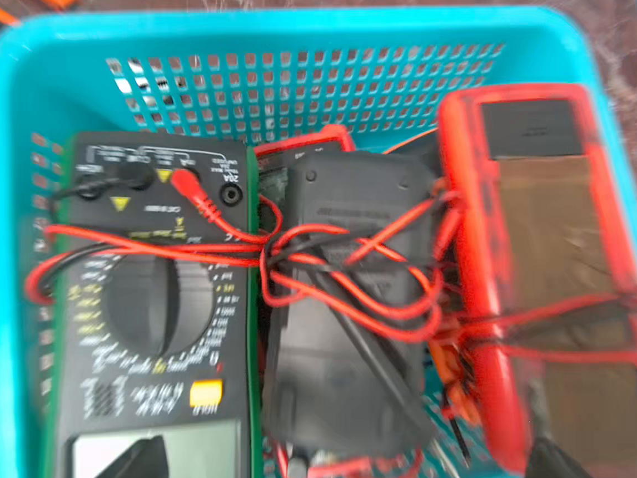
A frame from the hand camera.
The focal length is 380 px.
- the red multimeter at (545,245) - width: 0.087 m.
